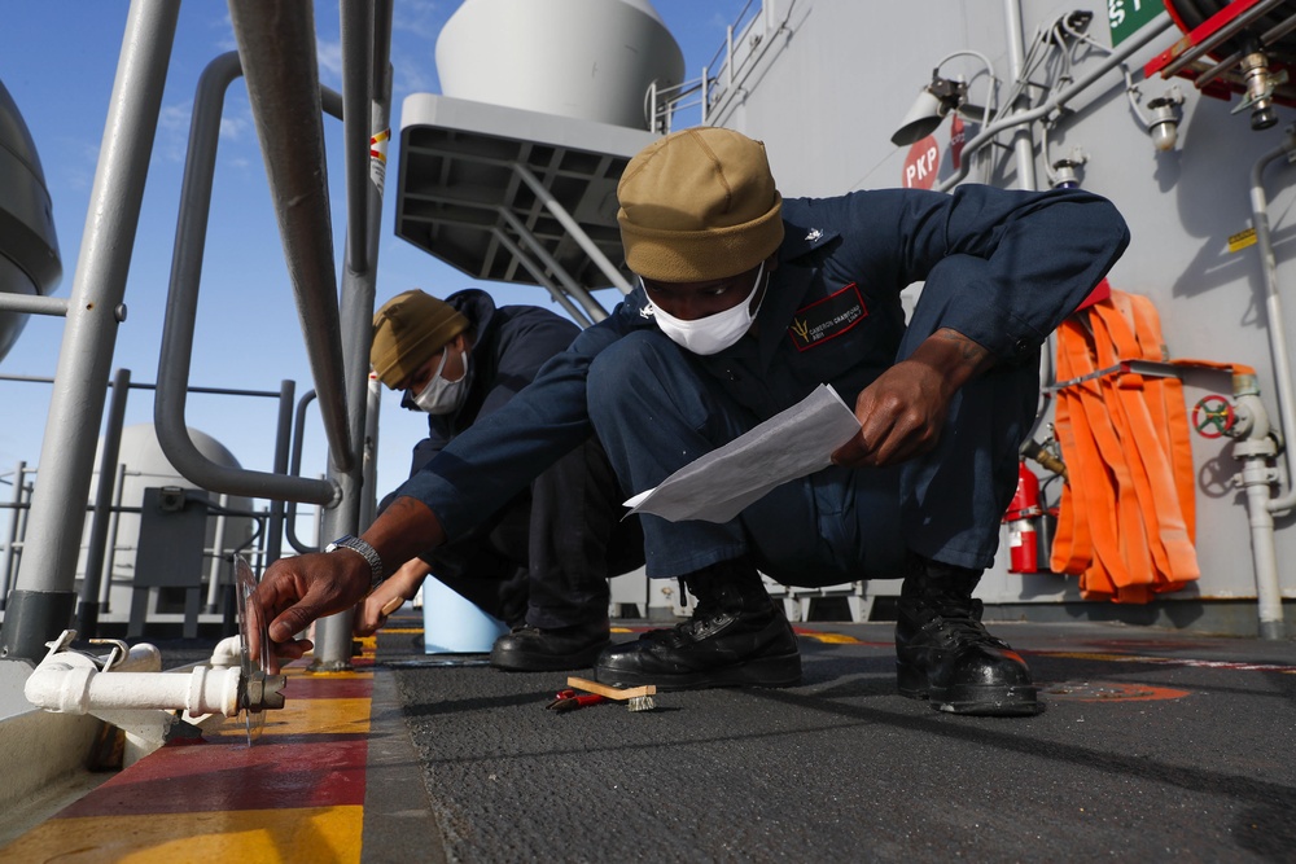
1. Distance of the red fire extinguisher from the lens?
3.60 m
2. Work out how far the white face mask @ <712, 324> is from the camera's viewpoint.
1.61 m
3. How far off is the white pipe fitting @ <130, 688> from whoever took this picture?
1.11 m
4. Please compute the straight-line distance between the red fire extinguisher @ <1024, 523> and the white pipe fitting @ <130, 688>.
3.06 m
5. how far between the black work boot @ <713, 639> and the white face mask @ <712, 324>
0.47 m
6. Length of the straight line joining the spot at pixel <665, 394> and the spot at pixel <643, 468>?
0.12 m
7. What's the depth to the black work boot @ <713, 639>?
1.62 m
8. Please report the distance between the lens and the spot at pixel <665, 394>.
1.67 m
